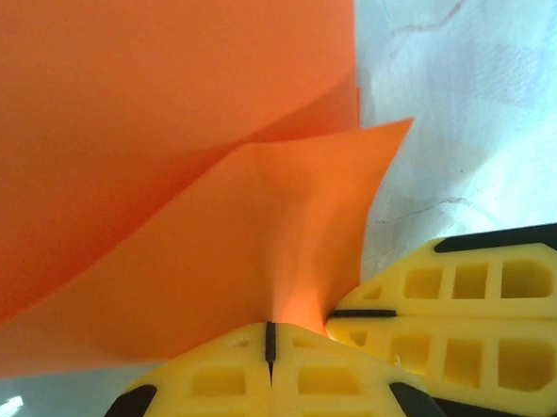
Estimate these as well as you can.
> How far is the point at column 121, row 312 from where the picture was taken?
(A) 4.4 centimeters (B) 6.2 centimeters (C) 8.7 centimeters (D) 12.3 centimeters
B
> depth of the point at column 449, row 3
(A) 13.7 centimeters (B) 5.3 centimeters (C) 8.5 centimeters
C
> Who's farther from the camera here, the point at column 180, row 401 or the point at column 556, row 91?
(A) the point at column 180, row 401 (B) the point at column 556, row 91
B
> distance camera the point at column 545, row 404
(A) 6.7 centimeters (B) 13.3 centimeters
A
